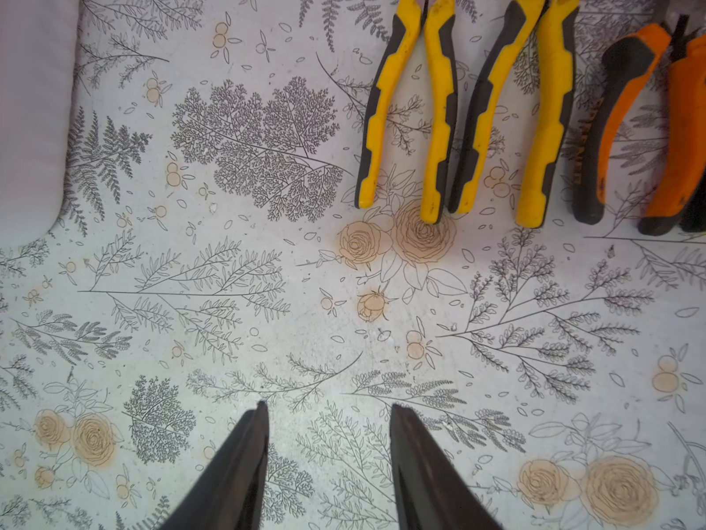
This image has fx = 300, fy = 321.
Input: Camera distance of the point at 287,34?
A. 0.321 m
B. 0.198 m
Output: B.
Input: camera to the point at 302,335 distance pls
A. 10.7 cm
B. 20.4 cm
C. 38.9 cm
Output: B.
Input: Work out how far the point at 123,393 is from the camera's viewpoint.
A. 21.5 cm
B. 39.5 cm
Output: A.
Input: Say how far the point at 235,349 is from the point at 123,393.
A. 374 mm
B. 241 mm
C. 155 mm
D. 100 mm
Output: D.
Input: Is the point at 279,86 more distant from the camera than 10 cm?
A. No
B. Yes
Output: B.
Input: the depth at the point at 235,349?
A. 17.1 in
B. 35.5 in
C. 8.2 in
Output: C.
